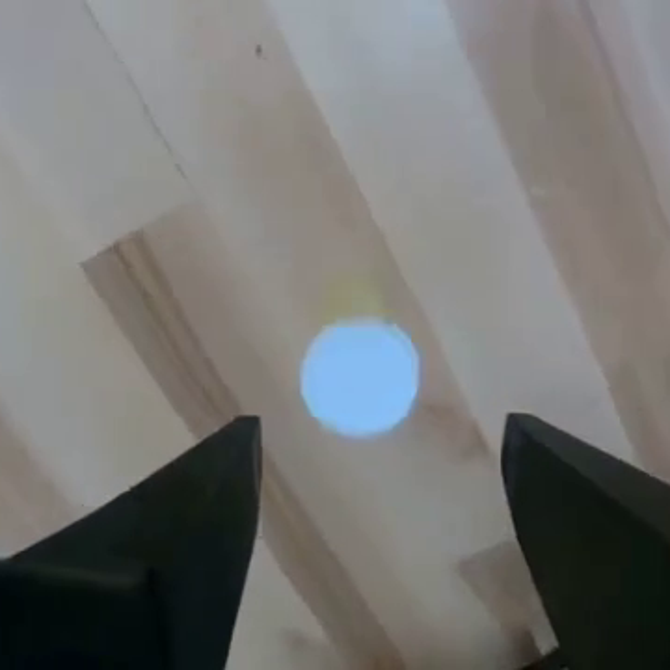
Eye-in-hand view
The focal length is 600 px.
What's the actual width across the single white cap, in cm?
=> Around 2.6 centimeters, I'd say.
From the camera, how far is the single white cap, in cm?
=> It's roughly 13.1 centimeters from the lens.
